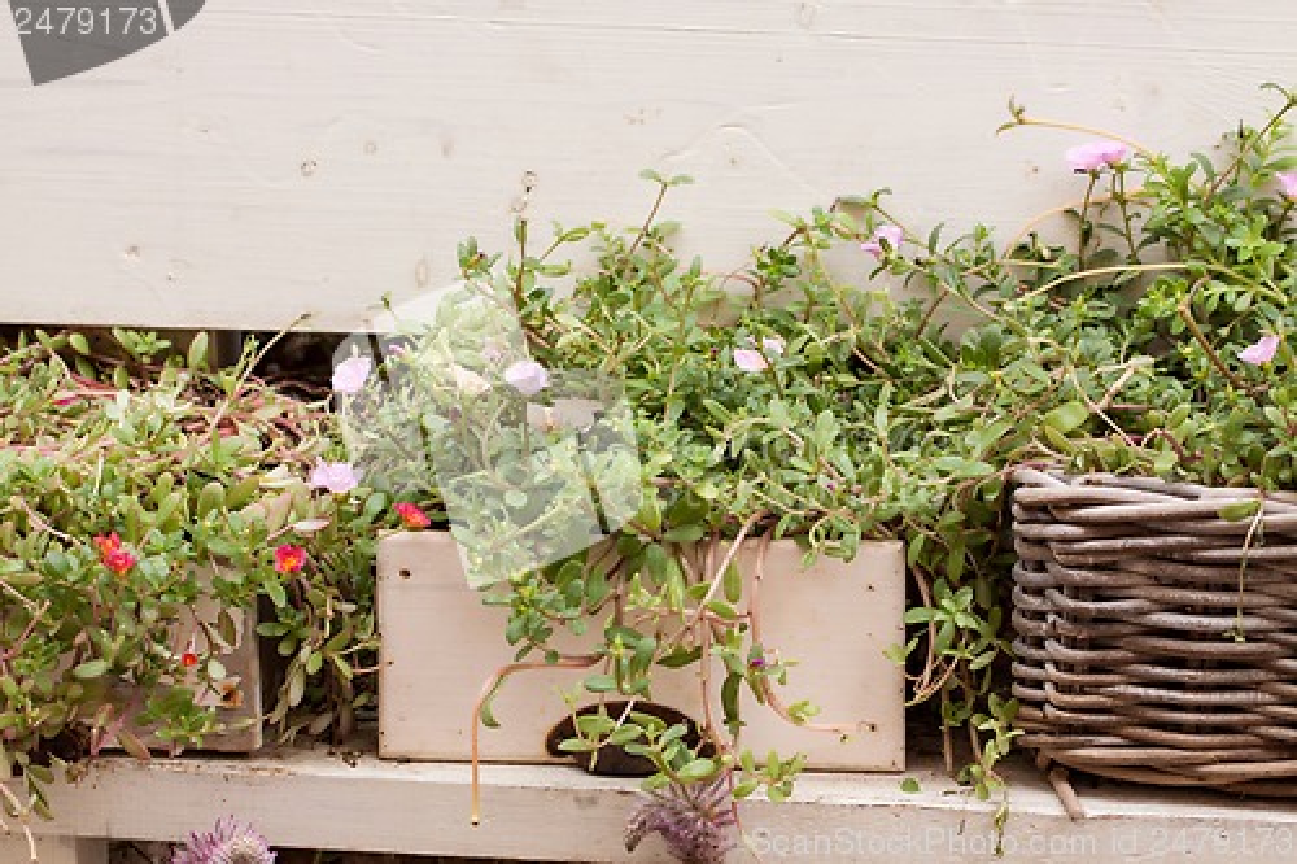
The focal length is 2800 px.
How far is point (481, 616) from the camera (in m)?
1.582
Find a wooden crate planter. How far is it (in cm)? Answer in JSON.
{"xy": [535, 704], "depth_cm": 159.3}
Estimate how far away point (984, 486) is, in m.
1.563
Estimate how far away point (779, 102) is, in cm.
177.1
